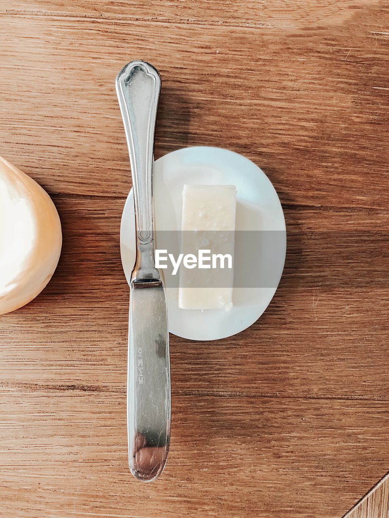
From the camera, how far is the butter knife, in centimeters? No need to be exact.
22 cm.
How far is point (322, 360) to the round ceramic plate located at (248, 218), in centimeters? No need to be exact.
7 cm.
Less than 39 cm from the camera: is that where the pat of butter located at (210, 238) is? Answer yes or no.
Yes.
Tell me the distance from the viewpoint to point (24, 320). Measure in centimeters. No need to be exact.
23 cm.
